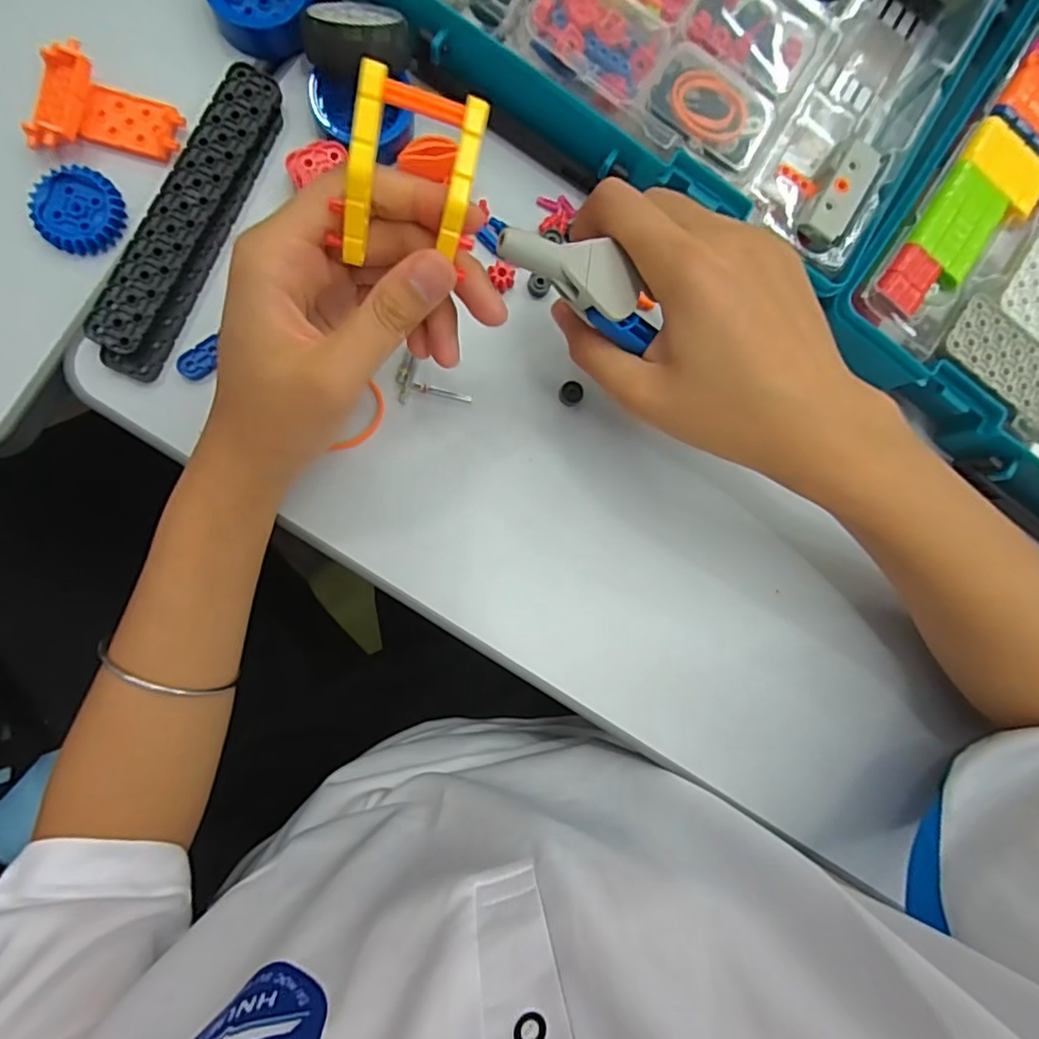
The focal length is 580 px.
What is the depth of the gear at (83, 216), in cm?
27.9
